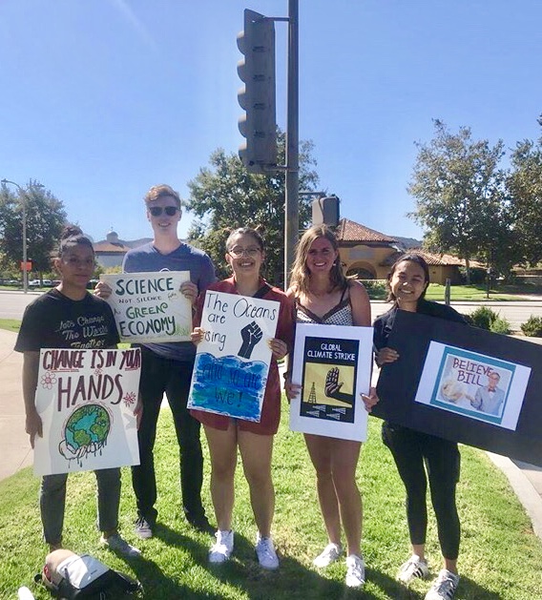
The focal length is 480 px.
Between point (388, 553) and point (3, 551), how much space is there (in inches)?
104

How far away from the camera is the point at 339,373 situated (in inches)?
111

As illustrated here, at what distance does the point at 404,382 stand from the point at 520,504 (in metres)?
2.26

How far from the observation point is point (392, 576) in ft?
10.0

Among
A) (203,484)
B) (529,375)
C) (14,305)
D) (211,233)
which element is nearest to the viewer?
(529,375)

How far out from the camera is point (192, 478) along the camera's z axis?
11.9 ft

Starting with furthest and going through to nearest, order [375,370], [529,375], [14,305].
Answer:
[14,305] → [375,370] → [529,375]

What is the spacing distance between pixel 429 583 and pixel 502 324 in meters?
12.6

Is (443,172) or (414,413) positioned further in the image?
(443,172)

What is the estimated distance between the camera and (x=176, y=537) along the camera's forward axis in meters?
3.48

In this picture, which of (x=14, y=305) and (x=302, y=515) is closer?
(x=302, y=515)

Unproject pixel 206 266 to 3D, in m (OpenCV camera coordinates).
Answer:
(-0.45, -0.24, 3.40)

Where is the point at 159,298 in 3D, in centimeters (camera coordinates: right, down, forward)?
(-73, -1, 319)

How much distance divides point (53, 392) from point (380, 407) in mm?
1899

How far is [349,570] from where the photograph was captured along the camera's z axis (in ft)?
9.74

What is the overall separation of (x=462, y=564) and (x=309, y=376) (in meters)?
1.68

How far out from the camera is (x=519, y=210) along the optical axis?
35750 millimetres

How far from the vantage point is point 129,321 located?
10.6 ft

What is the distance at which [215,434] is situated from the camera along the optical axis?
117 inches

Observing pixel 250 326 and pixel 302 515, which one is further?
pixel 302 515

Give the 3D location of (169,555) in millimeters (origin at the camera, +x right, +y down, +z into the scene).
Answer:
(-680, 1711, 3232)

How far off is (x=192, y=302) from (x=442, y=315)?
1.58 meters

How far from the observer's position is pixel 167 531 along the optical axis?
355 cm
